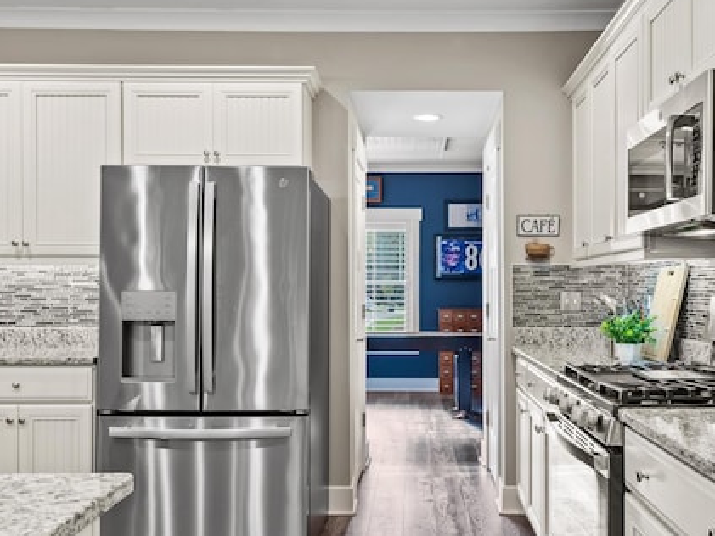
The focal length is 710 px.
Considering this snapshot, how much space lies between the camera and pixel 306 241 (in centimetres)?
321

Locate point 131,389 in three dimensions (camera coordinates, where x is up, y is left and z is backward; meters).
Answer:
(-0.54, 0.99, -3.24)

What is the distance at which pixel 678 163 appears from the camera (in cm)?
214

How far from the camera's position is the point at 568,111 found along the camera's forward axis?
3971mm

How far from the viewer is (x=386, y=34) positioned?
407 centimetres

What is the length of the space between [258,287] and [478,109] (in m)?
2.13

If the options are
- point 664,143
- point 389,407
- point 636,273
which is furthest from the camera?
point 389,407

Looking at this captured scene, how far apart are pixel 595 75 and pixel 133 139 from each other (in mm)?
2363

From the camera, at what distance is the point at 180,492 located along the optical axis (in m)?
3.19

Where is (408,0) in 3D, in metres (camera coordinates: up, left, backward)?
(1.44, -0.28, -3.82)

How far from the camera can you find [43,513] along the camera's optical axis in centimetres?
103

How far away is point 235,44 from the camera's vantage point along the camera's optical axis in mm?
4109

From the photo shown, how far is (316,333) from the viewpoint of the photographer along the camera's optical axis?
3.53 m

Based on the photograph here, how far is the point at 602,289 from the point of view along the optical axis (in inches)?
155

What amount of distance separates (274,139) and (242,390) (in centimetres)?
133

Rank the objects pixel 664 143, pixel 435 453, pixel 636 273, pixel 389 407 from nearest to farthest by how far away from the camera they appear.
pixel 664 143 < pixel 636 273 < pixel 435 453 < pixel 389 407

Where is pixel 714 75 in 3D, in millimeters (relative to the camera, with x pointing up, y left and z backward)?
(547, -1011, -1944)

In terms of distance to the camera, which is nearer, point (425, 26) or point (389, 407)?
point (425, 26)

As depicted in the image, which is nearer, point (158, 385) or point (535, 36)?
point (158, 385)

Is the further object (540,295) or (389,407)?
(389,407)

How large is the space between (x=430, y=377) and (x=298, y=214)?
5703 mm

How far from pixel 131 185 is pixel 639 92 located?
86.2 inches

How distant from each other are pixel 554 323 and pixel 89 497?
3225 millimetres
